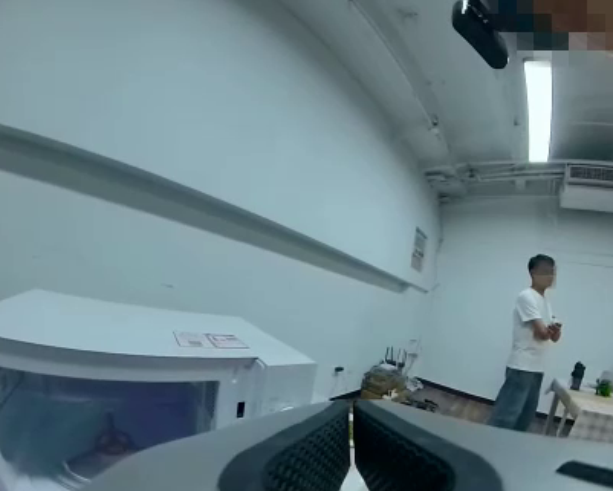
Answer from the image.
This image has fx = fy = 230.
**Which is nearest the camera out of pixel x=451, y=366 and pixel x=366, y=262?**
Pixel x=366, y=262

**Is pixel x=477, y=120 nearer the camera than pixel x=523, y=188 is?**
Yes

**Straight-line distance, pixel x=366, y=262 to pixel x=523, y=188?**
273 cm

